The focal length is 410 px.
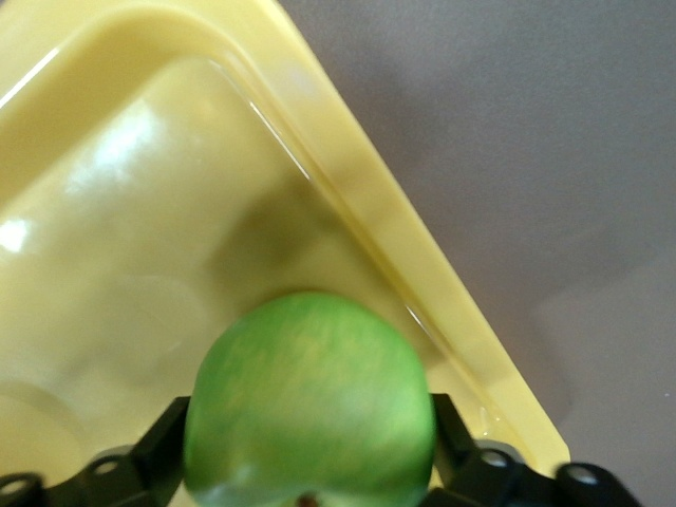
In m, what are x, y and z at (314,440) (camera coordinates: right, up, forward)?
(-0.007, -0.047, 0.104)

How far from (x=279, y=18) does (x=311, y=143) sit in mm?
29

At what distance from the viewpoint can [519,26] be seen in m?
0.12

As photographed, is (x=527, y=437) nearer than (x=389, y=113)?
No

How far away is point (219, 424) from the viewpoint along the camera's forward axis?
108 millimetres

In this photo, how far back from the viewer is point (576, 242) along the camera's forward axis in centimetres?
15.9

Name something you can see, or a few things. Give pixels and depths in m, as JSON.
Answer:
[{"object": "apple", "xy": [308, 400], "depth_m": 0.107}]

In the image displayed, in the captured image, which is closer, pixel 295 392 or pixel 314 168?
pixel 295 392

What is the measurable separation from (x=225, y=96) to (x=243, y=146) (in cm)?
1.5

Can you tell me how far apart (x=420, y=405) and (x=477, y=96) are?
9.7 centimetres

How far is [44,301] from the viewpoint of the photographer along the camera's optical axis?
154mm

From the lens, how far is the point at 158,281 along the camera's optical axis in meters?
0.15

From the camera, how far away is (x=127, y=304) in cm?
15.7

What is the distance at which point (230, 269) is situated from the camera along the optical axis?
0.495 ft

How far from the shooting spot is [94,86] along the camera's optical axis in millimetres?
106

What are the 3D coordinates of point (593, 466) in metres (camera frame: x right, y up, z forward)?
(0.061, -0.051, 0.098)

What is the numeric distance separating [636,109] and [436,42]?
72mm

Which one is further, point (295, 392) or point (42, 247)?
point (42, 247)
